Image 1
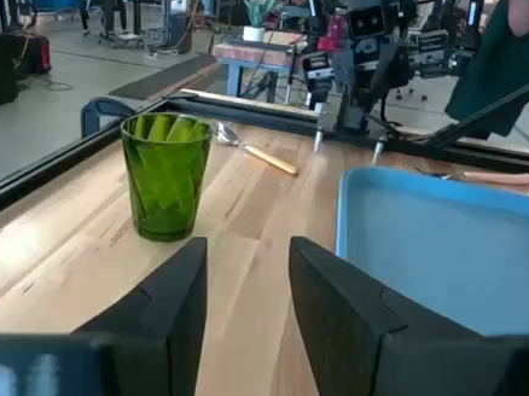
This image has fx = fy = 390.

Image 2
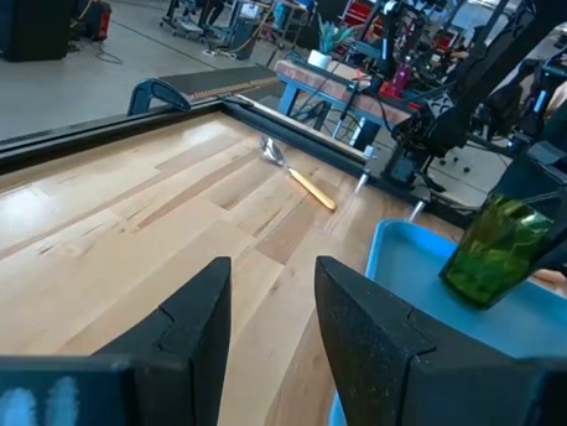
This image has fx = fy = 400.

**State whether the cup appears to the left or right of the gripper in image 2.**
Right

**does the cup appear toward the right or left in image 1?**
Left

